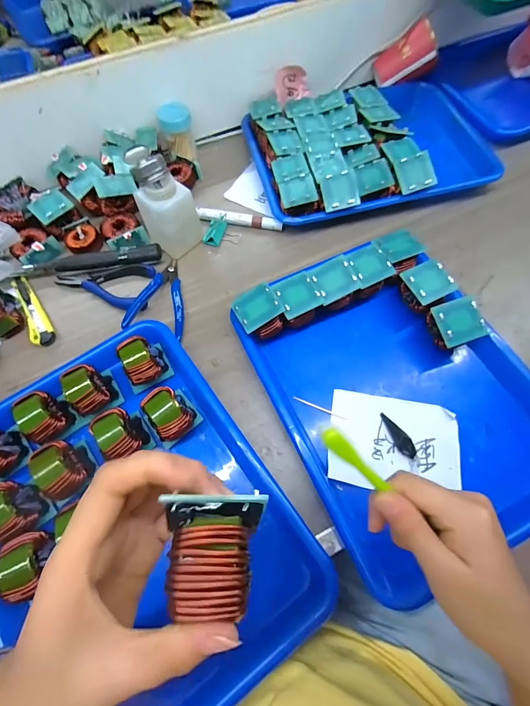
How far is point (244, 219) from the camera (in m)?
0.45
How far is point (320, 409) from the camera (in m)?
0.35
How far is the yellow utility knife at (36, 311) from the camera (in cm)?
40.9
